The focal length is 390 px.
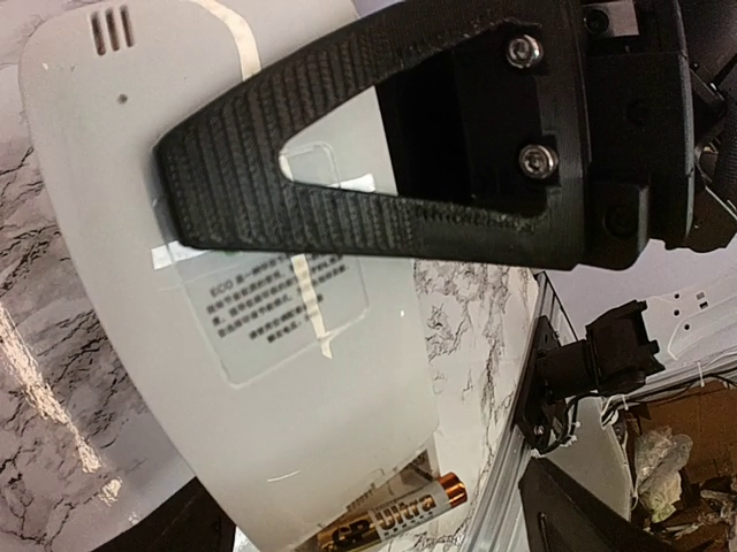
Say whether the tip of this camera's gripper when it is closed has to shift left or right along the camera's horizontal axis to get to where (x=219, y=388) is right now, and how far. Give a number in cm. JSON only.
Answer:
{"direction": "left", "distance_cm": 2.5}

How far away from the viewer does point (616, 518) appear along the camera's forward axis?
0.057 m

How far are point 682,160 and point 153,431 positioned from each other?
197 mm

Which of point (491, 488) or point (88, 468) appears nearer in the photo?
point (88, 468)

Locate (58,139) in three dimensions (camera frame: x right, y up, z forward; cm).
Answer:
(-3.8, 1.8, 3.4)

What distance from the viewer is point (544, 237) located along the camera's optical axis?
0.070 m

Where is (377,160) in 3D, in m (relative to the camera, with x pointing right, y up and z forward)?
(0.000, 0.020, 0.062)

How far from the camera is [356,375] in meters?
0.071

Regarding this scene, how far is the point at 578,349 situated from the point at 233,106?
0.435 m

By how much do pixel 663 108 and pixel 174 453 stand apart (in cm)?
20.0

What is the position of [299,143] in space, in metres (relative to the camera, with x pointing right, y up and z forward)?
(-0.011, 0.020, 0.052)

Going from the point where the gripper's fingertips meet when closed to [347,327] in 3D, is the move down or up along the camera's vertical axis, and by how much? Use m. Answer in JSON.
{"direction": "up", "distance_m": 0.046}

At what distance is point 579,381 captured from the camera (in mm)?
379

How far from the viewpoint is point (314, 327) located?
6.3cm

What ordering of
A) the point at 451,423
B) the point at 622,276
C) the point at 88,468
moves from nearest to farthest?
the point at 88,468, the point at 451,423, the point at 622,276

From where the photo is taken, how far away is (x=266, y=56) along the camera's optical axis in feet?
0.157

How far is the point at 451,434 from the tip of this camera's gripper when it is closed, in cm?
20.5

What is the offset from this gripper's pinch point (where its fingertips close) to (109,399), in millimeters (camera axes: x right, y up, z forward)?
(-111, 5, 37)

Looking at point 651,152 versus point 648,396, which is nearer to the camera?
point 651,152

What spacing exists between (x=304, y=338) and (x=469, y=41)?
0.063 meters

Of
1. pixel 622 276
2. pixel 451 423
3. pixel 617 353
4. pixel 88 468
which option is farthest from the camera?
pixel 622 276

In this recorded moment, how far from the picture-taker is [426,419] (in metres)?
0.087

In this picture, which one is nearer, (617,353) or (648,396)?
(617,353)

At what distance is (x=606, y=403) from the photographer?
604 millimetres

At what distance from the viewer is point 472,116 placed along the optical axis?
0.071 meters

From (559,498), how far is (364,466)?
0.044m

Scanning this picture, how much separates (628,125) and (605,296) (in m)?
0.611
